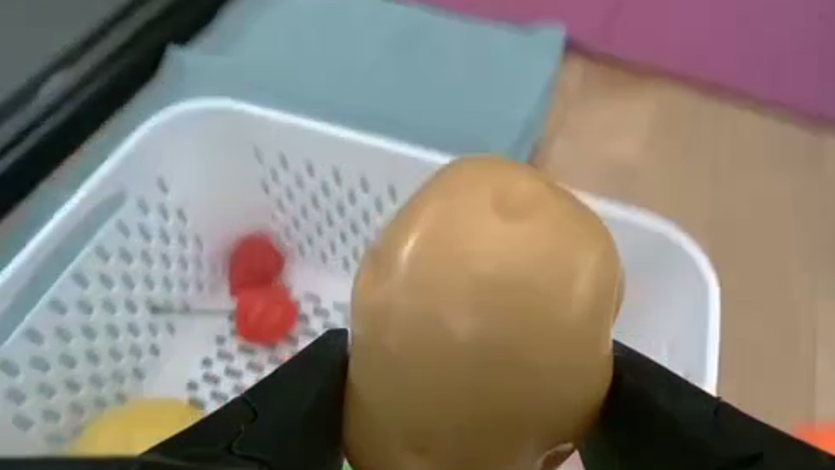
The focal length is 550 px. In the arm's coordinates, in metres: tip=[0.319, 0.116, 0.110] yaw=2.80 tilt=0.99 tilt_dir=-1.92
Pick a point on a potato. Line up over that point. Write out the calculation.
Potato: at (484, 352)
Going straight down, the gripper lands at: (464, 354)
Gap right in the picture ~ -0.001 m
Gap up in the picture ~ -0.017 m
Picture right, in the arm's axes = (cos(yaw), sin(yaw)) = (cos(2.80), sin(2.80)) = (-0.942, 0.335)
Picture up, in the arm's axes = (-sin(yaw), cos(yaw)) = (-0.335, -0.942)
Move = gap right * picture right + gap up * picture up = -0.001 * (-0.942, 0.335) + (-0.017) * (-0.335, -0.942) = (0.007, 0.016) m
Goal = tip + move = (0.319, 0.116) + (0.007, 0.016) = (0.326, 0.132) m
Distance to move = sqrt(0.007**2 + 0.016**2) = 0.017 m
Already lined up (within 0.02 m)? 0.017 < 0.02, so yes
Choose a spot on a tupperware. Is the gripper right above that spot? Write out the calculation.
Tupperware: at (101, 245)
Going straight down, the gripper lands at: (464, 354)
Gap right in the picture ~ -0.113 m
Gap up in the picture ~ 0.062 m
Picture right, in the arm's axes = (cos(yaw), sin(yaw)) = (cos(2.80), sin(2.80)) = (-0.942, 0.335)
Picture up, in the arm's axes = (-sin(yaw), cos(yaw)) = (-0.335, -0.942)
Move = gap right * picture right + gap up * picture up = -0.113 * (-0.942, 0.335) + 0.062 * (-0.335, -0.942) = (0.086, -0.096) m
Goal = tip + move = (0.319, 0.116) + (0.086, -0.096) = (0.405, 0.020) m
Distance to move = sqrt(0.086**2 + (-0.096)**2) = 0.129 m
Lined up (within 0.02 m)? 0.129 >= 0.02, so no
